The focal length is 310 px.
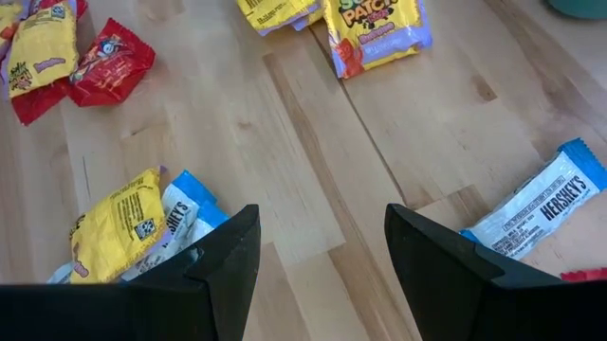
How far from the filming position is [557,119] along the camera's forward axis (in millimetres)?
193

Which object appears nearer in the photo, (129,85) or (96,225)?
(96,225)

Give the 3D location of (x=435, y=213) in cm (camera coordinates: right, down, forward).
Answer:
(8.3, 2.8, 19.1)

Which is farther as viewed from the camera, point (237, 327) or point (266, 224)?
point (266, 224)

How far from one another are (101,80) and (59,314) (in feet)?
0.868

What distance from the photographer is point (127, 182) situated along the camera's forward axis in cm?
23.5

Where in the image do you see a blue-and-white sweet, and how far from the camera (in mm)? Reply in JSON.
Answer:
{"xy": [541, 203], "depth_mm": 168}

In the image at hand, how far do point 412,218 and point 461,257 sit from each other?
26mm

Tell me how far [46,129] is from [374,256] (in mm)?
288

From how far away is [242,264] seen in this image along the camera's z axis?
0.078m

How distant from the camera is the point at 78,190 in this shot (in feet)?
0.790

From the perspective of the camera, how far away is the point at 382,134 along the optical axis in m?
0.210

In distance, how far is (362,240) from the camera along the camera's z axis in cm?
19.4

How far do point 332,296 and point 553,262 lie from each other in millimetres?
128

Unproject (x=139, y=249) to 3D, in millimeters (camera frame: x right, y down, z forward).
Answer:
(-97, 48, 183)

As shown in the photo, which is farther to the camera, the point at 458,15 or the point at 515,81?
the point at 458,15

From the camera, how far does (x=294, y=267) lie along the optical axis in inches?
7.77

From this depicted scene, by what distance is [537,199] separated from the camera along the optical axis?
0.168m
